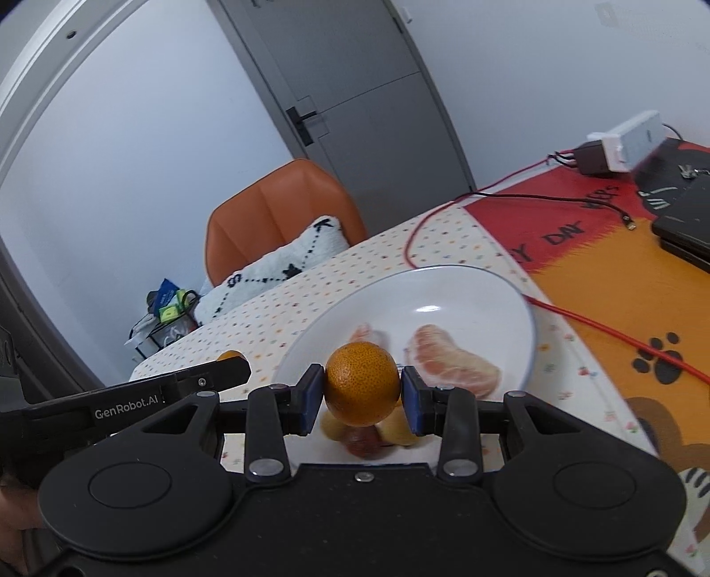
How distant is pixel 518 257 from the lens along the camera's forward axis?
0.319 meters

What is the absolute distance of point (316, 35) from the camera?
54.30 inches

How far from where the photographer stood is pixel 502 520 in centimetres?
4.1

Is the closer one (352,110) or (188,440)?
(188,440)

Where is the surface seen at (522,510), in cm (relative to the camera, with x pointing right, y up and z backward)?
(2.6, -3.6, -4.1)

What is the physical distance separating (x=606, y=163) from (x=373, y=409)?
1.443 ft

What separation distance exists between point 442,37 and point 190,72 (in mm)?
1375

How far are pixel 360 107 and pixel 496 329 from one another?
173.2 centimetres

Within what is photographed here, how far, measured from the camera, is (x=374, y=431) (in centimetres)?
20.1

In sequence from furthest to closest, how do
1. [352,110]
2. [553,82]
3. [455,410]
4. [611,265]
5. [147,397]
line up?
[352,110], [553,82], [611,265], [147,397], [455,410]

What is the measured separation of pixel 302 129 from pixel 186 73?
81.5 cm

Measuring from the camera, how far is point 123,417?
0.369 feet

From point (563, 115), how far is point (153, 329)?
8.069 ft

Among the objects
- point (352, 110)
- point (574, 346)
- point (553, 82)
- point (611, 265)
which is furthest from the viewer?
point (352, 110)

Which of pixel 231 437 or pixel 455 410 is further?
pixel 231 437

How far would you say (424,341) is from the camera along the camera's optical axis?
0.823 feet

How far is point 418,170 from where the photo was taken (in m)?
1.805

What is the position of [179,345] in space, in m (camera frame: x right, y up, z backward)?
(-0.362, -0.102, -0.568)

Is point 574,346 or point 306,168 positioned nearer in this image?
point 574,346

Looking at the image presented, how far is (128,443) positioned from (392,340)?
25.2cm

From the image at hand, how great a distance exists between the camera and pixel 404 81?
1549mm

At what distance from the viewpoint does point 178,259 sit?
1921 mm

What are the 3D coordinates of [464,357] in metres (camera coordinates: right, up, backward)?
(0.069, -0.045, -0.221)
